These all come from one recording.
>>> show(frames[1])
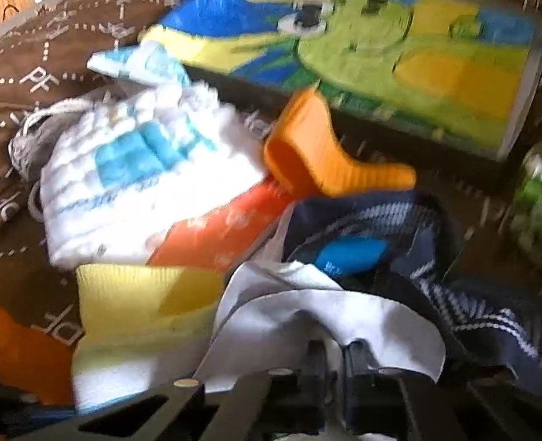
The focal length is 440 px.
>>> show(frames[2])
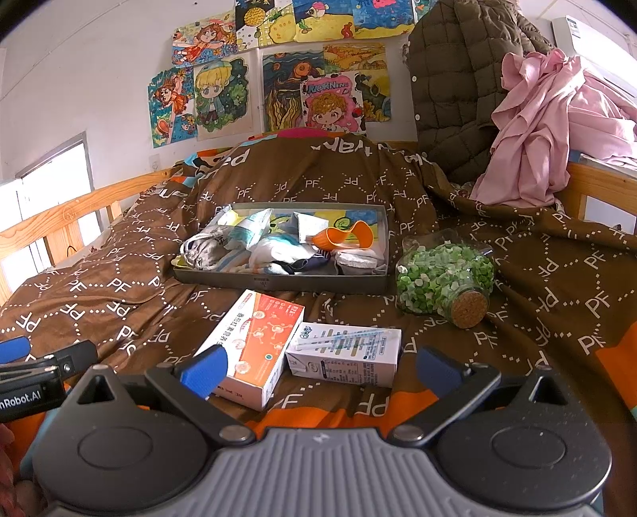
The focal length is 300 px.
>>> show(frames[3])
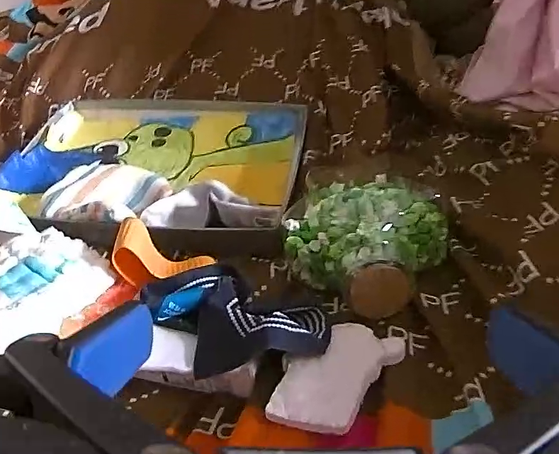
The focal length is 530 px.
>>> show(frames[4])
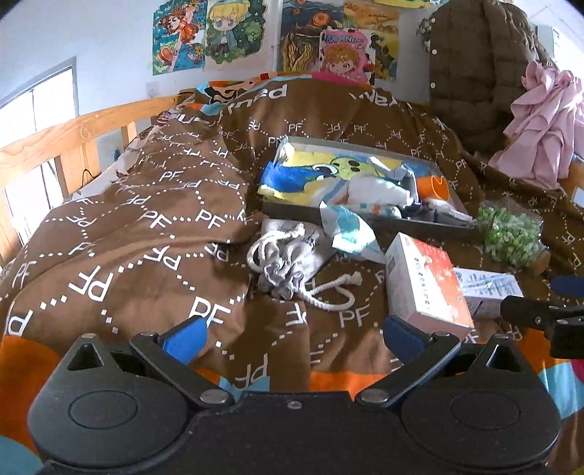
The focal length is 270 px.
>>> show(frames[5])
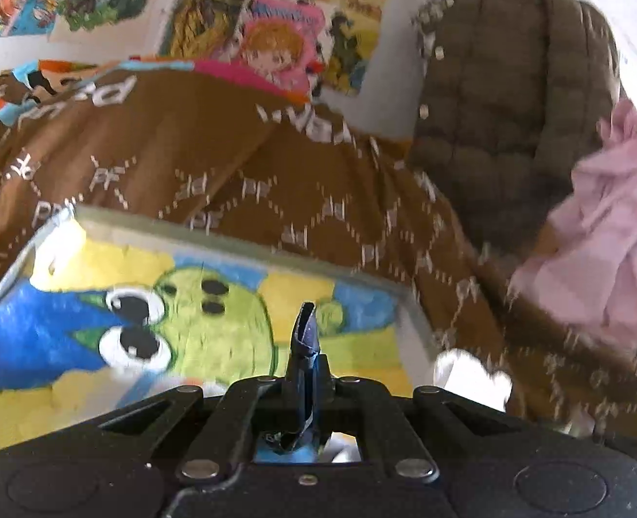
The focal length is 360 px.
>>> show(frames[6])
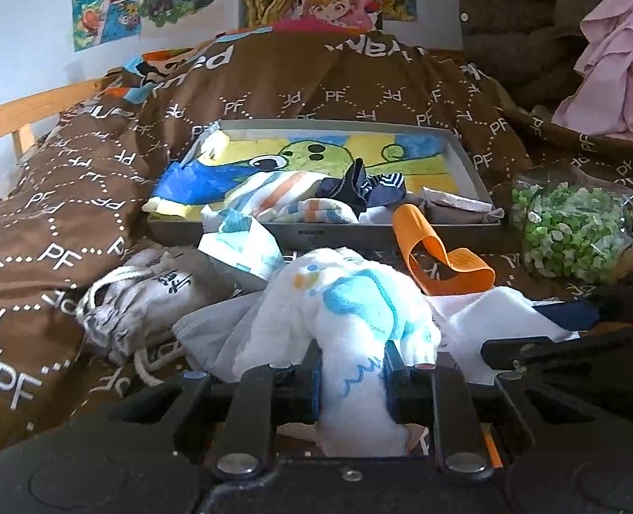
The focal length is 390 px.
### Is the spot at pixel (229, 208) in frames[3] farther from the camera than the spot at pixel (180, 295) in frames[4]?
yep

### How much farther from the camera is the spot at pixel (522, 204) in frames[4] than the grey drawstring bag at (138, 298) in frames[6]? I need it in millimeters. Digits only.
196

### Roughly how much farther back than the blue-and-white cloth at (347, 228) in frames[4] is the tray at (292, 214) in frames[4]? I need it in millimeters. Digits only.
74

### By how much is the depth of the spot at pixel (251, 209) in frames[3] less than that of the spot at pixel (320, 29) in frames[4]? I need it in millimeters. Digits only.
371

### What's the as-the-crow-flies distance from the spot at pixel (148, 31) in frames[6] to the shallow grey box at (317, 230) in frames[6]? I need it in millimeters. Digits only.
1018

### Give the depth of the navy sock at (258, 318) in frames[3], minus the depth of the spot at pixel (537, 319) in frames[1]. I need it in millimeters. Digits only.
186

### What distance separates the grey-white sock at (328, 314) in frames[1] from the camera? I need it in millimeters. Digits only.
140

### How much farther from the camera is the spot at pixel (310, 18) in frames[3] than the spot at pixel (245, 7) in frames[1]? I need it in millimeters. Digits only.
303

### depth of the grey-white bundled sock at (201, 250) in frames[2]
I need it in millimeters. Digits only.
457

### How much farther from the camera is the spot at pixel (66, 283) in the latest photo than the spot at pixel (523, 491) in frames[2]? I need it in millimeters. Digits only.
232

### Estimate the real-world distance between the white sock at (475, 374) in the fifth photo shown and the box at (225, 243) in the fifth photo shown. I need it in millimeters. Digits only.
232

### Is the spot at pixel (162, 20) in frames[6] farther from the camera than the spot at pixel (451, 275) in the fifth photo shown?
yep

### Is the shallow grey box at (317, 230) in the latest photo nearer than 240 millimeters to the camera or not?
nope

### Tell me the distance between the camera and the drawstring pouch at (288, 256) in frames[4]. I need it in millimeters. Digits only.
264

